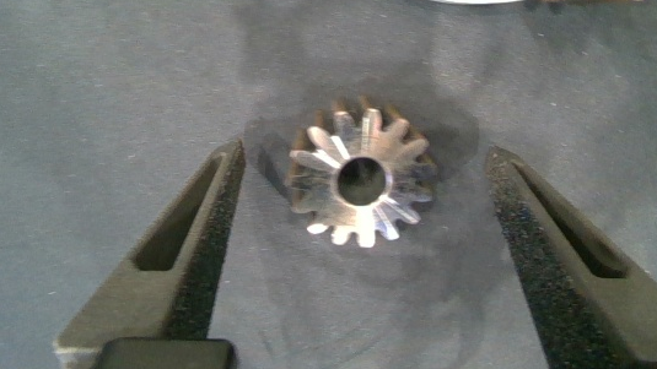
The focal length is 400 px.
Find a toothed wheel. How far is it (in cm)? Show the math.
Position in the image: (357, 178)
Edges: (290, 177), (425, 177)
Size in pixels = 425 - 290 = 135 px
Actual size: about 4.0 cm
Distance from the camera = focal length * actual size / size in pixels = 400 * 4.0 / 135 = 11.9 cm
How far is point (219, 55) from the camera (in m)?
0.13
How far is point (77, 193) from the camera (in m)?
0.14
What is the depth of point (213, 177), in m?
0.11
